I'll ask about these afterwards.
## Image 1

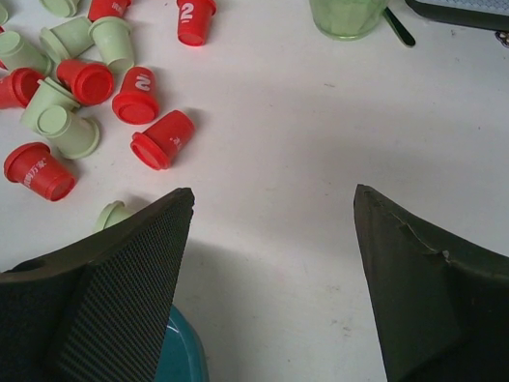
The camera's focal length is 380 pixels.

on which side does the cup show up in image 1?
Left
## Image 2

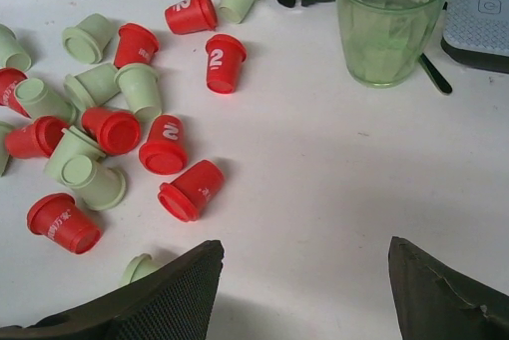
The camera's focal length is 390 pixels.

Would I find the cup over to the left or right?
Left
